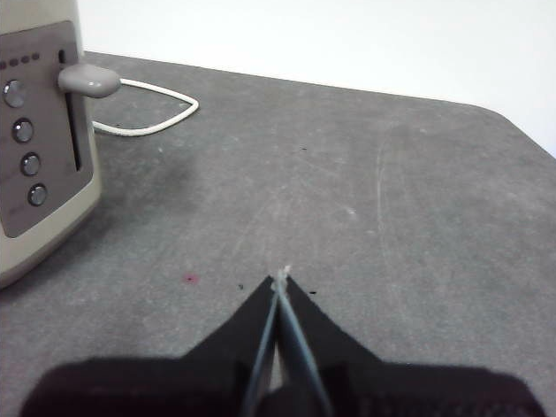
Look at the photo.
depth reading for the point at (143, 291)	27 cm
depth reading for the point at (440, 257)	35 cm
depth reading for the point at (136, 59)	70 cm
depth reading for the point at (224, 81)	66 cm
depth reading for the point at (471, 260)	35 cm
